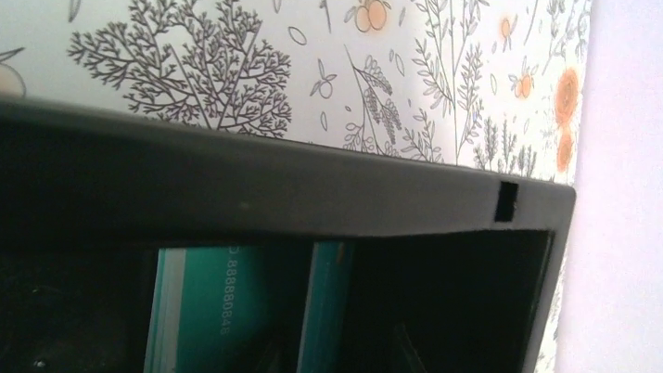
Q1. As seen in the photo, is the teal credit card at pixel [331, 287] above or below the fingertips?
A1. The teal credit card at pixel [331, 287] appears above the fingertips in the photo.

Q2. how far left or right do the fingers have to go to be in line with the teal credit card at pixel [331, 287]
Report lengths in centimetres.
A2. To line the gripper up with the teal credit card at pixel [331, 287], it needs to move 0.4 cm to the left.

